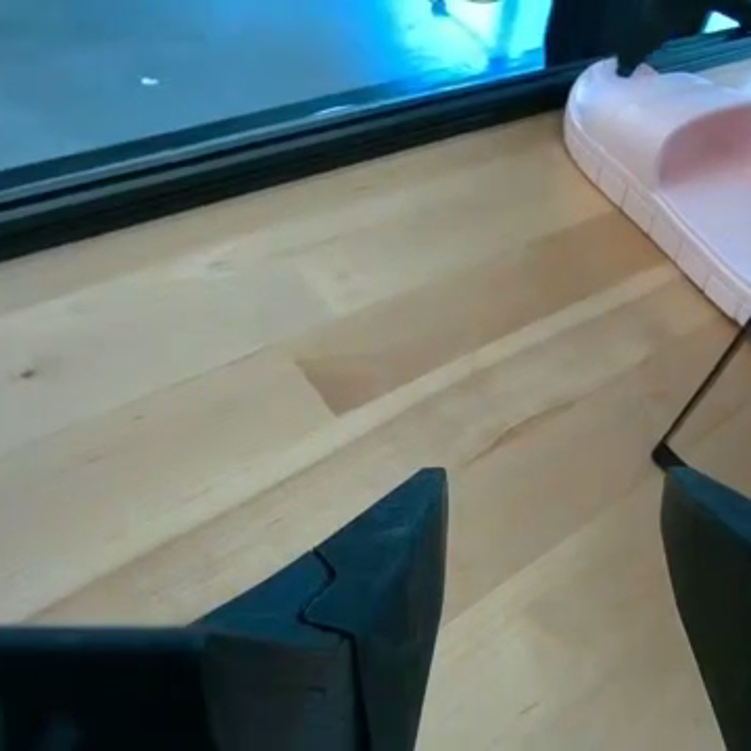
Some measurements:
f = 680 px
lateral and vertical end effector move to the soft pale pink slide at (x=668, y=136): Right 9.7 centimetres, then up 5.6 centimetres
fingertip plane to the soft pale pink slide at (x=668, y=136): 31.2 centimetres
